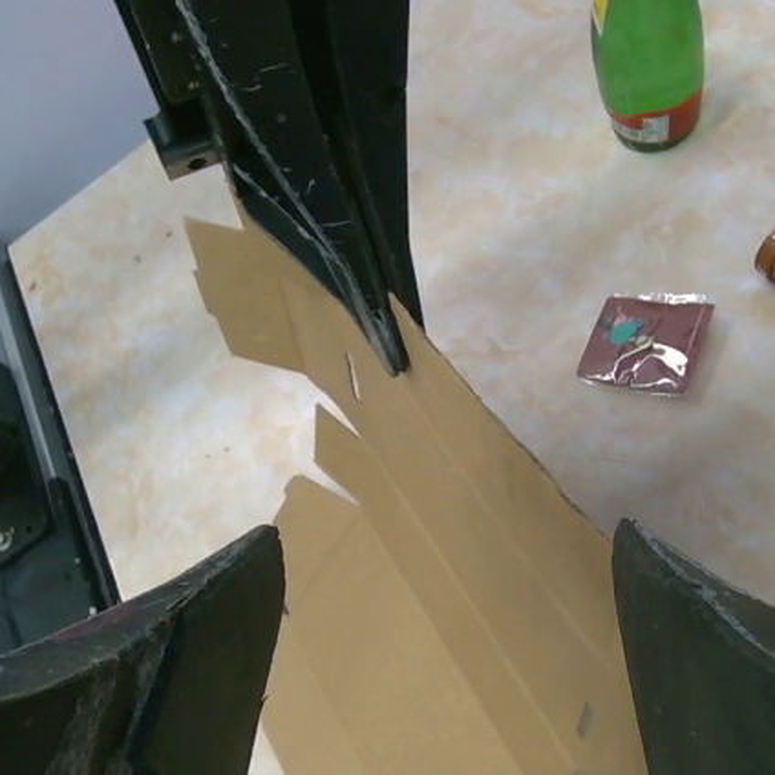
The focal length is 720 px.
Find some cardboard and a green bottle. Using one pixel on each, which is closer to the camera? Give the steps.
Cardboard: at (450, 686), depth ≈ 38.3 cm
Green bottle: at (647, 41), depth ≈ 42.1 cm
Compare the depths: 38.3 < 42.1
Closer: cardboard
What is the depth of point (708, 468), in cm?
39.4
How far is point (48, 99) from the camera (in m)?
0.681
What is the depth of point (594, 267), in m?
0.473
